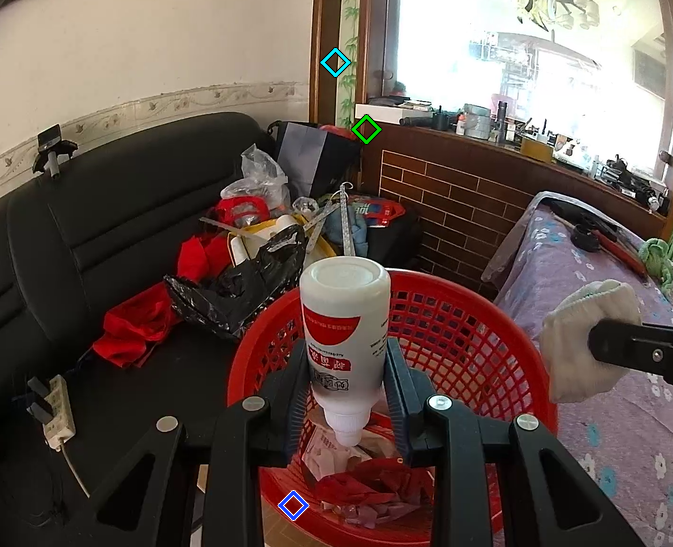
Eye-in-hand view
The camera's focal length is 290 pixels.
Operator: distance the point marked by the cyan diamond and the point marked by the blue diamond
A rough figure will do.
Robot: 57 inches
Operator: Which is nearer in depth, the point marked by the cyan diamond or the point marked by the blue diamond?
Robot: the point marked by the blue diamond
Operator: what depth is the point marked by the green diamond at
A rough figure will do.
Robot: 41 inches
